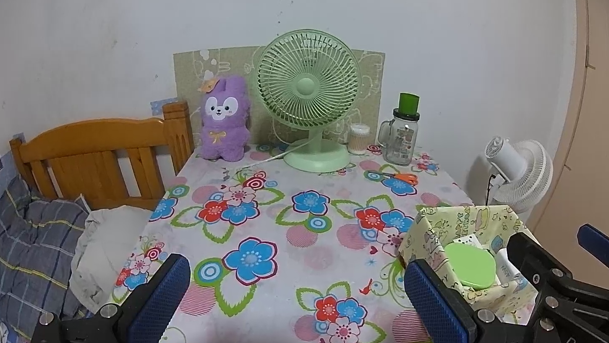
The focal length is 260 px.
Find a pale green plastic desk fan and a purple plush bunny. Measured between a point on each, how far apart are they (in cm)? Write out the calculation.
Pale green plastic desk fan: pixel (308, 75), depth ≈ 46.1 cm
Purple plush bunny: pixel (226, 106), depth ≈ 62.0 cm
Gap across the image ≈ 20.0 cm
Depth gap = 62.0 - 46.1 = 15.9 cm
Total distance = √(gap across the image² + depth gap²) = √(20.0² + 15.9²) = 25.6 cm
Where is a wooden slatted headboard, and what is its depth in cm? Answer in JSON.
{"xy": [79, 155], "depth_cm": 67.9}
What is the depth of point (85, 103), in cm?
62.7
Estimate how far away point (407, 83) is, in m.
0.69
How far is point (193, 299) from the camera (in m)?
0.31
